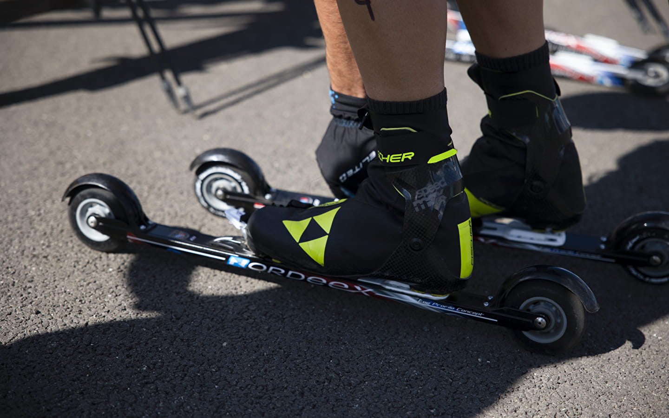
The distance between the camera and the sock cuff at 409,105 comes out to 0.80 metres.
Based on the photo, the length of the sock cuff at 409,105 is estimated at 0.09 metres.
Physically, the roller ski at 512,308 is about 0.72 metres in length.
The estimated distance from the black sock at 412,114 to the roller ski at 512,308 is 0.29 metres.
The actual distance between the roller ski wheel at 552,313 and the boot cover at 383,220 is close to 0.24 metres.
